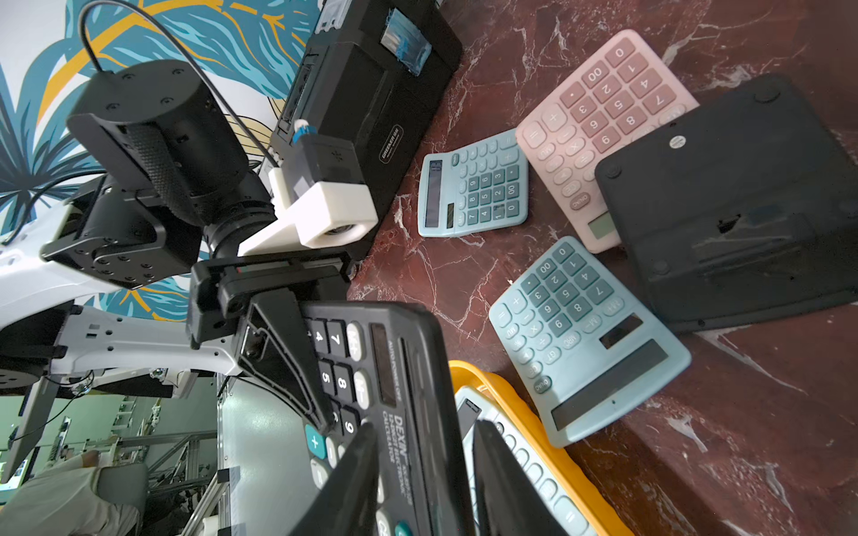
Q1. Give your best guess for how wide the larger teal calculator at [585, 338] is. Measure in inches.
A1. 5.7 in

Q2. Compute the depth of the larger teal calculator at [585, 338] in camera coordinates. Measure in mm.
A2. 256 mm

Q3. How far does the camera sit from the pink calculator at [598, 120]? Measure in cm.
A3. 26.8 cm

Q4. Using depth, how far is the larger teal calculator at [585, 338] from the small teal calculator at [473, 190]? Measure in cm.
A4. 21.0 cm

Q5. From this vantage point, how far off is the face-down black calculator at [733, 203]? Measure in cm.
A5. 19.7 cm

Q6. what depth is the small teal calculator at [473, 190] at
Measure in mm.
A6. 388 mm

